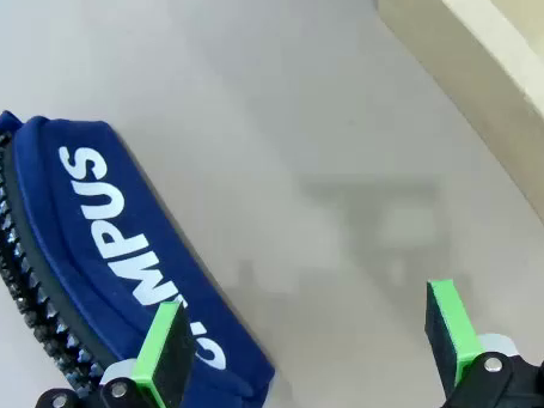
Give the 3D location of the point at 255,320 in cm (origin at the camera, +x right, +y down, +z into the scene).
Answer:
(-1.1, 7.0, 25.8)

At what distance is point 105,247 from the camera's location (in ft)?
0.722

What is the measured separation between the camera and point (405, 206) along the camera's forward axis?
24.3 cm

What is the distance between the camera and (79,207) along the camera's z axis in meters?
0.219

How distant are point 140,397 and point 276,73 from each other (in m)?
0.213

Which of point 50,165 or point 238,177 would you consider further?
point 238,177

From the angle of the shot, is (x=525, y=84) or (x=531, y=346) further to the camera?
(x=531, y=346)

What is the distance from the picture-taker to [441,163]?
0.239 meters

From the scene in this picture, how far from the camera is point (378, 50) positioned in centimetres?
25.0

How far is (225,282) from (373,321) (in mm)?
92

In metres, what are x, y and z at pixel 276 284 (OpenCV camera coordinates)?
(0.003, 0.048, 0.256)

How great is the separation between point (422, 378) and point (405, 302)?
1.95 inches

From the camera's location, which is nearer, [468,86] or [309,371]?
[468,86]

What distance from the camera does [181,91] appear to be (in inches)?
10.85

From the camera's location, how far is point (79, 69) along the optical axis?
11.64 inches

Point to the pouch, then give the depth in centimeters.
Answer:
[107, 243], 22.2 centimeters

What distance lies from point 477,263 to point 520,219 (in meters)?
0.037

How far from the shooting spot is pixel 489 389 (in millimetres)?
83
